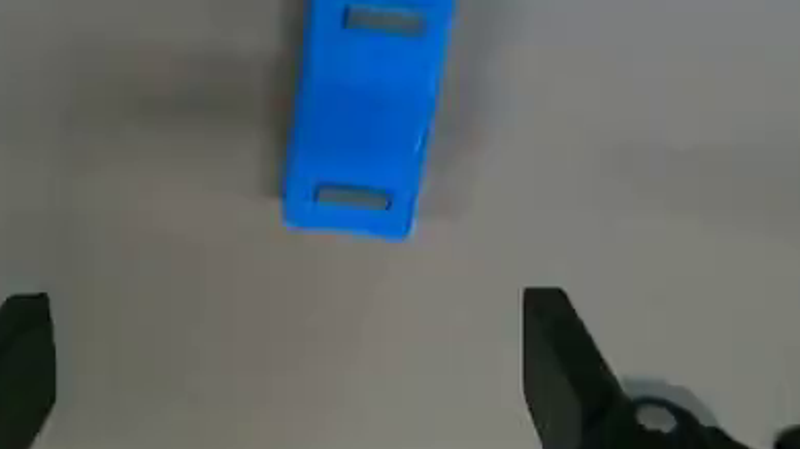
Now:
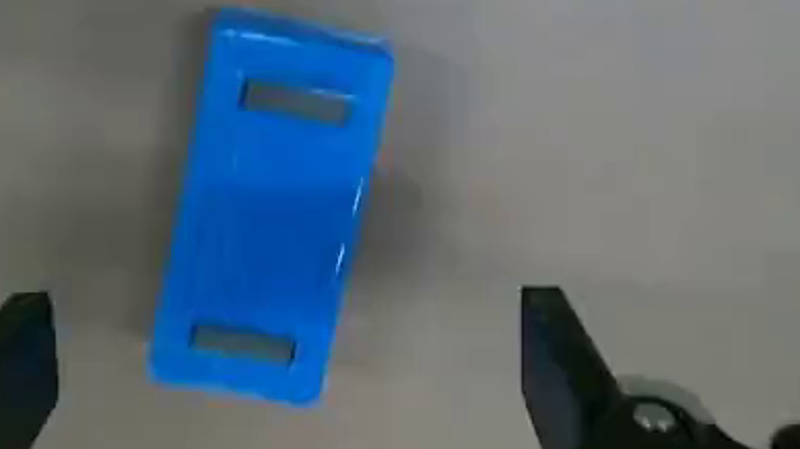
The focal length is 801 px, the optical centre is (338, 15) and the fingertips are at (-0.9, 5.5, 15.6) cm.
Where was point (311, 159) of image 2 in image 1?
[394, 65]
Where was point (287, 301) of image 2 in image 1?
[383, 167]
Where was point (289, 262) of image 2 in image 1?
[383, 139]
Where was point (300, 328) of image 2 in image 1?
[393, 186]
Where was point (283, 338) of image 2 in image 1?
[381, 193]
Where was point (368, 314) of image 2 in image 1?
[442, 173]
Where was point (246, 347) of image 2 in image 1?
[354, 199]
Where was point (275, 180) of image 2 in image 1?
[369, 80]
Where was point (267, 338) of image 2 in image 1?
[369, 193]
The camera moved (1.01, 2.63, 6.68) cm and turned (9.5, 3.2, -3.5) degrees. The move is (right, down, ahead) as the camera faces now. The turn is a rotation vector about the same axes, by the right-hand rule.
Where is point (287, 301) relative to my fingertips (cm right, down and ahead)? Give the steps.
In image 1: (383, 167)
Lens distortion: small
Corrected for the turn = (383, 167) rotated by (-9.5, -3.2, 3.5) degrees = (325, 311)
Disparity in x = 325 − 287 = 38 px
Pixels from centre = 325 − 338 = -13 px
Depth = (focal length × move right − pixels from centre × move ahead) ÷ disparity = (801 × 1.01 − (-13) × 6.68) ÷ 38 = (809.01 − (-86.84)) ÷ 38 = 895.85 ÷ 38 = 23.6 cm
Right of the camera = (x − centre x) × depth ÷ focal length = (287 − 338) × 23.6 ÷ 801 = -1.5 cm
Down from the camera = (y − centre y) × depth ÷ focal length = (301 − 15) × 23.6 ÷ 801 = 8.4 cm
Offset = (right, down, depth) − fingertips = (-1.5, 8.4, 23.6) − (-0.9, 5.5, 15.6) = (-0.6, 2.9, 8.0) cm
Between the fingers? no
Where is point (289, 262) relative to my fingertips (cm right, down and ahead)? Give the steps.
In image 1: (383, 139)
Lens distortion: small
Corrected for the turn = (383, 139) rotated by (-9.5, -3.2, 3.5) degrees = (327, 281)
Disparity in x = 327 − 289 = 38 px
Pixels from centre = 327 − 338 = -11 px
Depth = (focal length × move right − pixels from centre × move ahead) ÷ disparity = (801 × 1.01 − (-11) × 6.68) ÷ 38 = (809.01 − (-73.48)) ÷ 38 = 882.49 ÷ 38 = 23.2 cm
Right of the camera = (x − centre x) × depth ÷ focal length = (289 − 338) × 23.2 ÷ 801 = -1.4 cm
Down from the camera = (y − centre y) × depth ÷ focal length = (262 − 15) × 23.2 ÷ 801 = 7.2 cm
Offset = (right, down, depth) − fingertips = (-1.4, 7.2, 23.2) − (-0.9, 5.5, 15.6) = (-0.5, 1.7, 7.6) cm
Between the fingers? no
